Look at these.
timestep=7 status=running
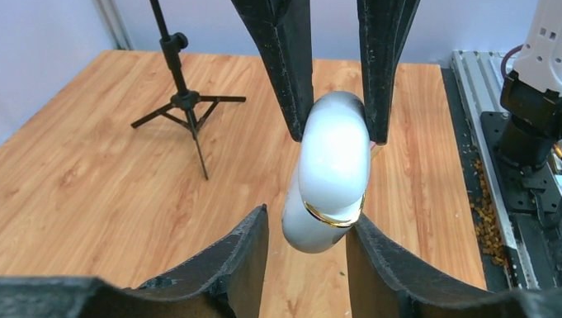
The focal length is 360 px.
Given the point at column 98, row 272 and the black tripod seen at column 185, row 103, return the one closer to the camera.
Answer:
point at column 98, row 272
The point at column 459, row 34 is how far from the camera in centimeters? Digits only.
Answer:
68.5
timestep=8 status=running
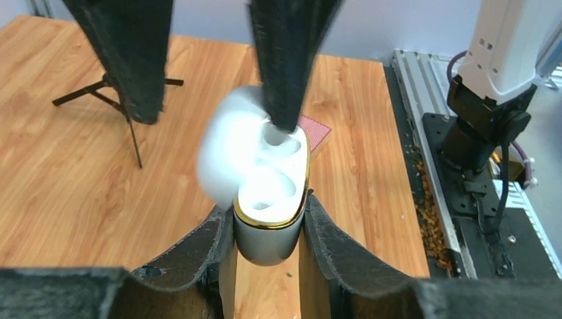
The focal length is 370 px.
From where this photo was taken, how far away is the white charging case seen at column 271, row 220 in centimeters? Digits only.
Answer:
10.8
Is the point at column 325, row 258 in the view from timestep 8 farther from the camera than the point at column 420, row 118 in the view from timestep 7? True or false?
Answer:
False
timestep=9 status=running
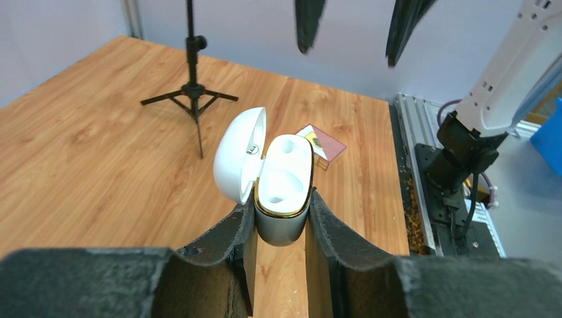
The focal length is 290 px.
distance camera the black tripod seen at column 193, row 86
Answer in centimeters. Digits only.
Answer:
49.8
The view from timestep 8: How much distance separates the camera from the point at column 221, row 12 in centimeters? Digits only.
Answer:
71.9
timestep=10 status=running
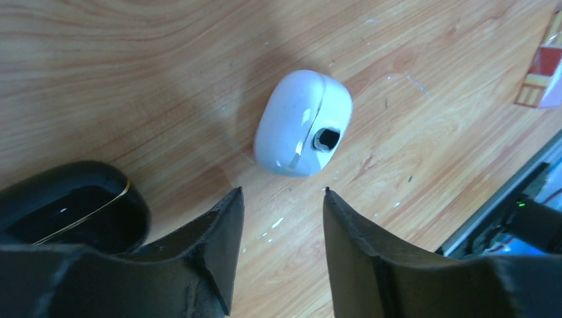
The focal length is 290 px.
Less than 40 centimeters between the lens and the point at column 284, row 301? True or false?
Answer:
True
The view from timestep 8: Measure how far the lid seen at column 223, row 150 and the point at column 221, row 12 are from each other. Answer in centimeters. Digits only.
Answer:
67.3
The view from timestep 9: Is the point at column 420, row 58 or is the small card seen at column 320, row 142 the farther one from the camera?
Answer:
point at column 420, row 58
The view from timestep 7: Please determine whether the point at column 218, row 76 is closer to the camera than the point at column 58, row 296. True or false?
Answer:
False
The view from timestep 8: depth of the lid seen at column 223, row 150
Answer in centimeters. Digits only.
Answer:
11.6
